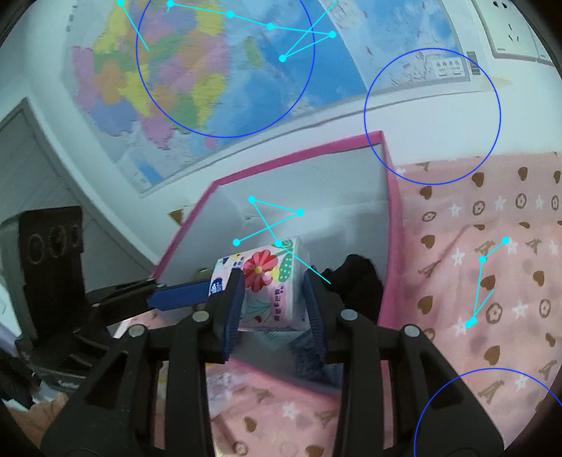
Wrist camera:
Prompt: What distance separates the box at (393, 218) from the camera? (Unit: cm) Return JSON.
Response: {"result_cm": 13.0}

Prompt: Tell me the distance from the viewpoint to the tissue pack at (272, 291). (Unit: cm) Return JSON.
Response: {"result_cm": 10.9}

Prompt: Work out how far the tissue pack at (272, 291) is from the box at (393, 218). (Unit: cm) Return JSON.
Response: {"result_cm": 9.2}

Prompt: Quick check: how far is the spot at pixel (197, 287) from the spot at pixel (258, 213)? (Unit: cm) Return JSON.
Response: {"result_cm": 24.5}

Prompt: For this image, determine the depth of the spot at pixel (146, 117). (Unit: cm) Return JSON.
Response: {"result_cm": 35.8}

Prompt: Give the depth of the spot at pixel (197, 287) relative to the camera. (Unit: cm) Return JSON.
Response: {"result_cm": 16.1}

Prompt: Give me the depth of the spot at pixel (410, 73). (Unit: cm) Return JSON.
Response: {"result_cm": 15.3}

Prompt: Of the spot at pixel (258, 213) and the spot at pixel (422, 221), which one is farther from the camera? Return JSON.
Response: {"result": "spot at pixel (258, 213)"}

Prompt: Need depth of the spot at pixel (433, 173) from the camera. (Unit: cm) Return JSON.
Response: {"result_cm": 20.3}

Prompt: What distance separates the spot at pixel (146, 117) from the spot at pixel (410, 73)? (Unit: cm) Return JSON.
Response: {"result_cm": 46.2}

